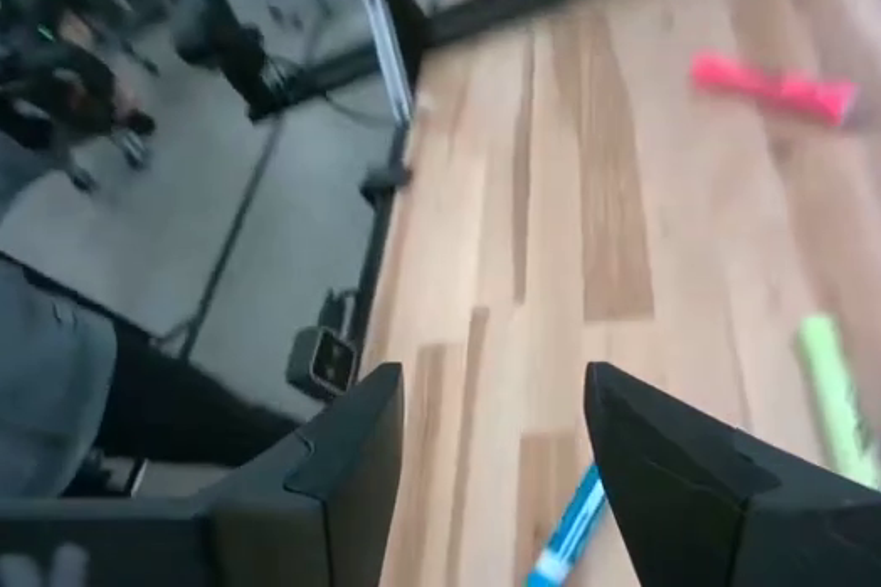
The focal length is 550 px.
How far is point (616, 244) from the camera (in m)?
0.395
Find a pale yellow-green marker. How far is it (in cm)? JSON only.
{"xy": [856, 461], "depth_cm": 25.0}
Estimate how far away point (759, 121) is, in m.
0.394
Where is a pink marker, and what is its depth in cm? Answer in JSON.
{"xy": [822, 100], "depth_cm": 36.3}
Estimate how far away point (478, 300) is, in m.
0.428
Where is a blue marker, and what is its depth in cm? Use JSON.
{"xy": [559, 559], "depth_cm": 28.8}
